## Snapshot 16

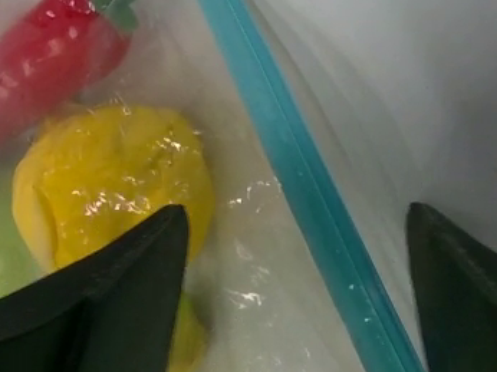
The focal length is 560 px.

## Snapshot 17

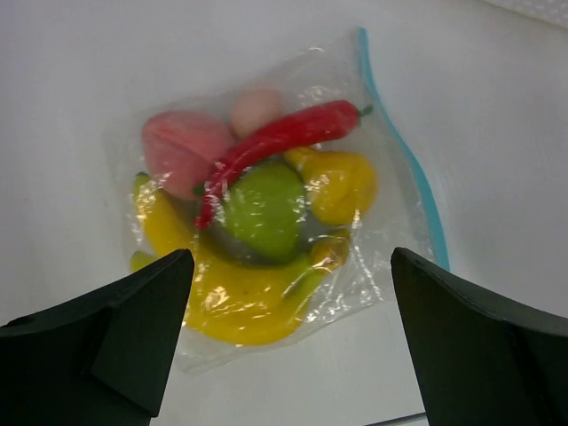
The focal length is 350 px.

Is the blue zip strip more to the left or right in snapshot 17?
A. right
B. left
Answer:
A.
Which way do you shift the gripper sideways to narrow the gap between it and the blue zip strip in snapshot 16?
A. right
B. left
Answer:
A.
